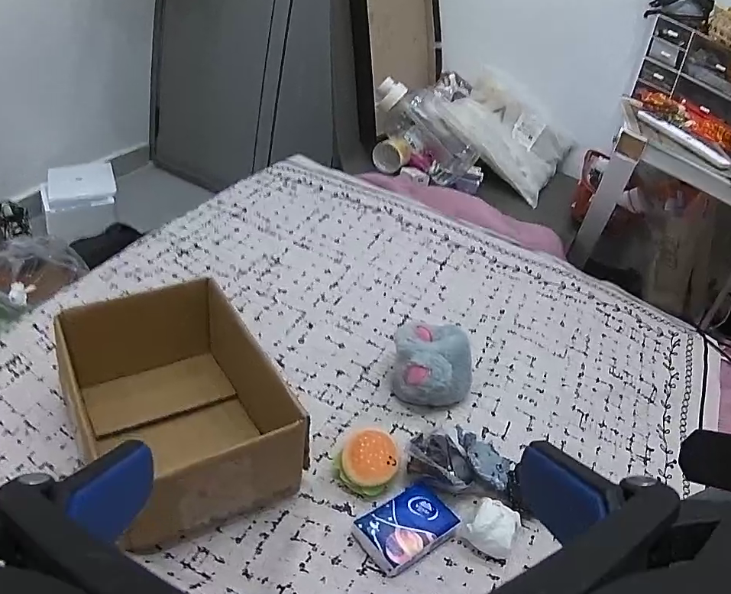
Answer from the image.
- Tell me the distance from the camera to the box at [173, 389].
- Close to 51.9cm.
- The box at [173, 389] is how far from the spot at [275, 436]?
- They're about 18.1cm apart.
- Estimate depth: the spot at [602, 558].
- About 6.9cm from the camera.
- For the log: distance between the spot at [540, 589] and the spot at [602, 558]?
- My estimate is 1.2cm.
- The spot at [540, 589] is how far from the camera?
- 6.4cm from the camera.
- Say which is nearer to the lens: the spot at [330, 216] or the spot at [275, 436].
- The spot at [275, 436] sits closer.
